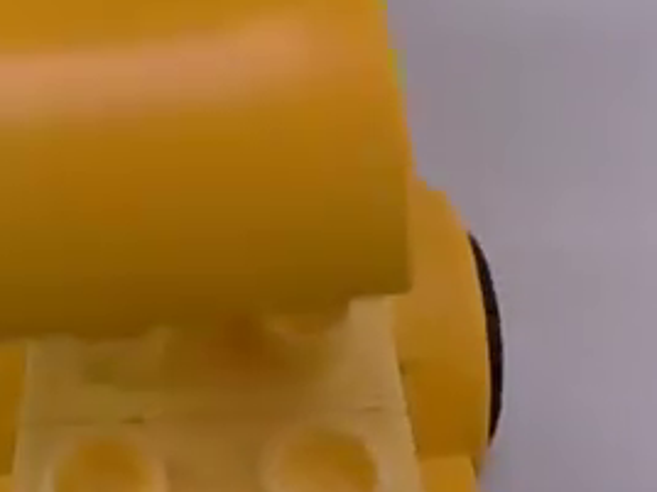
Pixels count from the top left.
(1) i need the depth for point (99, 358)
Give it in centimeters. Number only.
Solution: 7.1
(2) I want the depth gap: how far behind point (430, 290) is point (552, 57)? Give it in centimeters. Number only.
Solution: 7.9
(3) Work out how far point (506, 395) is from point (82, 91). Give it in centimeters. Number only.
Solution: 8.3
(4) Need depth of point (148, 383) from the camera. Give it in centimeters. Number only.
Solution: 7.2
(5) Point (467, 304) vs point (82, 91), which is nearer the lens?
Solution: point (82, 91)
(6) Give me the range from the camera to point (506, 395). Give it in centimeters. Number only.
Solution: 12.8
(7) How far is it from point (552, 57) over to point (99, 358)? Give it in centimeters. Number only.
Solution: 12.7
